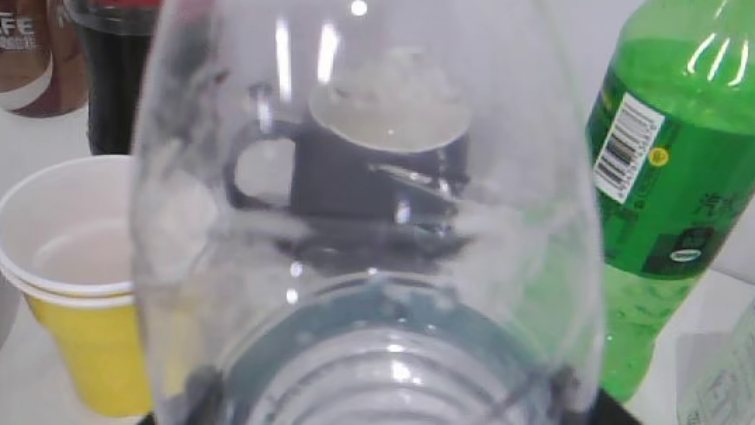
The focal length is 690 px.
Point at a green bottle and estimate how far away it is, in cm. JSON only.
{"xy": [688, 147], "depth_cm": 20.7}
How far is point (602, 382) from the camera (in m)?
0.290
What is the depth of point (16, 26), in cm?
38.6
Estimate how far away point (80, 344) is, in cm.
23.8
